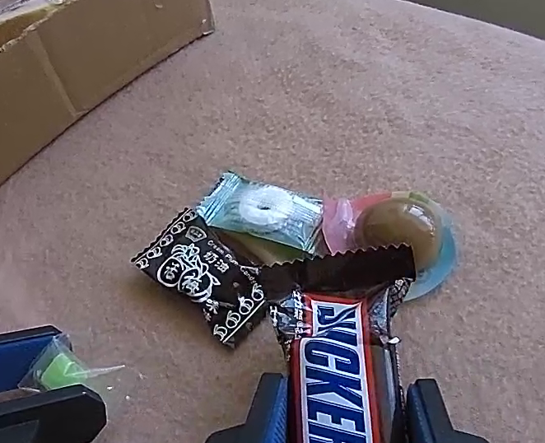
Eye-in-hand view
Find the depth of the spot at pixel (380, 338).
Seen from the camera, the spot at pixel (380, 338) lies at a depth of 0.118 m.

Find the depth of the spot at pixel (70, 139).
Seen from the camera, the spot at pixel (70, 139) lies at a depth of 0.245 m.

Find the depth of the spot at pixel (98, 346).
Seen from the camera, the spot at pixel (98, 346) lies at a depth of 0.162 m.

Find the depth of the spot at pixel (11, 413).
Seen from the camera, the spot at pixel (11, 413) lies at a depth of 0.109 m.

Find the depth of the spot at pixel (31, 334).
Seen from the camera, the spot at pixel (31, 334) lies at a depth of 0.142 m.

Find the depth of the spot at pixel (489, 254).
Seen from the camera, the spot at pixel (489, 254) lies at a depth of 0.153 m.

